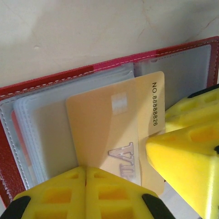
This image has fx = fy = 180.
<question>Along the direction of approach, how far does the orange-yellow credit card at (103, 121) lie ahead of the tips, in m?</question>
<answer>0.008 m from the fingertips.</answer>
